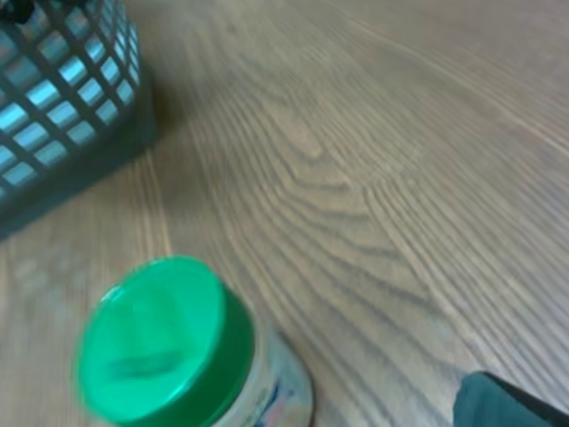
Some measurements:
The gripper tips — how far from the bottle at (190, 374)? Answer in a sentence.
The Euclidean distance from the gripper fingertips to the bottle at (190, 374) is 6.7 cm.
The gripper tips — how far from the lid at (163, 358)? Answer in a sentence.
The Euclidean distance from the gripper fingertips to the lid at (163, 358) is 7.8 cm.
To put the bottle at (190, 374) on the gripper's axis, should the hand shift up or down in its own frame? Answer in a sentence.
For pointing at the bottle at (190, 374), the required vertical shift in the gripper's frame is down.
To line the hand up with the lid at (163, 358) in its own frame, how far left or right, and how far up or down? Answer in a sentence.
The sideways and vertical offset from the gripper's axis to the lid at (163, 358) is 2.1 cm to the left and 4.4 cm down.
